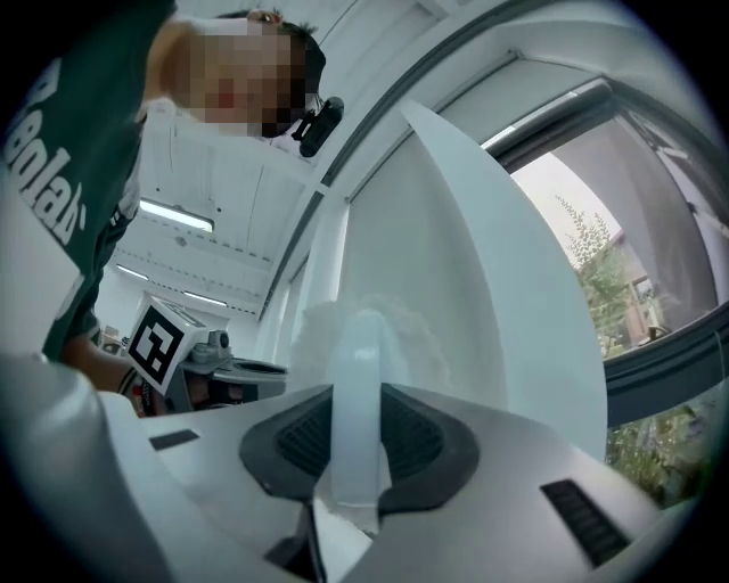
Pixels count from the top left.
If I drew a straight line from point <278, 147> to point <373, 180>, how long would it be?
1. 0.63 metres
2. 0.96 metres
3. 0.27 metres
4. 0.41 metres
=> 2
When you look at this picture and think about how far things are from the camera, which would you say is nearer, point <218, 319> or point <243, 293>?
1. point <243, 293>
2. point <218, 319>
=> 1
How far do you reckon point <218, 319> is from point <253, 232>?
1. 2.64 metres
2. 4.83 metres
=> 2
Kindly provide the distance between point <406, 156> and point <243, 293>.
1. 14.79 metres
2. 4.64 metres
3. 8.29 metres
=> 2
By how much does the camera's distance to point <253, 232> exceed its distance to point <284, 203>?
1. 0.39 metres
2. 0.24 metres
3. 0.15 metres
4. 0.65 metres
=> 1
For this image, is point <278, 147> less than 0.9 metres away from the camera?
1. Yes
2. No
=> 2
